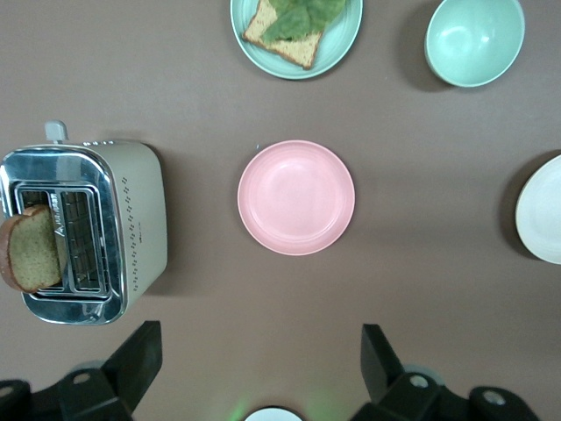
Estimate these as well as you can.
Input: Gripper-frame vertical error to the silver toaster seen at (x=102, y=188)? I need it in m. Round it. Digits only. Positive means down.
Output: -0.07
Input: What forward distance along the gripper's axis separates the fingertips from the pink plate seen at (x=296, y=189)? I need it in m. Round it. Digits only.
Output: 0.44
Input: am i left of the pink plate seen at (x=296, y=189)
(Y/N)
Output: Y.
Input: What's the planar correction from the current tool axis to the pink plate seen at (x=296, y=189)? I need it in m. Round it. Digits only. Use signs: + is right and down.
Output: (0.03, -0.07)
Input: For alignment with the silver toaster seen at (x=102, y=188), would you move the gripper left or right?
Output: left
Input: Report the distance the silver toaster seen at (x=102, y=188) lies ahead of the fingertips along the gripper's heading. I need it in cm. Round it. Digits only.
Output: 27
